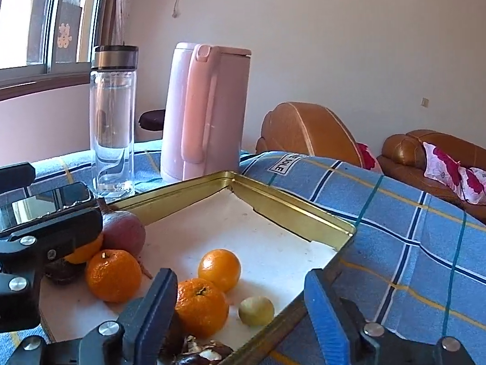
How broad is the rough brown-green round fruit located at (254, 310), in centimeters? about 2.7 cm
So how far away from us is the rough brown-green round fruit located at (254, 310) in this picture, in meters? about 0.199 m
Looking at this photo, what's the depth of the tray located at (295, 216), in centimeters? about 33.2 cm
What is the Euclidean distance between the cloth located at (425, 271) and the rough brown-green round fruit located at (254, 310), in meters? about 0.231 m
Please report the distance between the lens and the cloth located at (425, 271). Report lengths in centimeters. about 27.8 cm
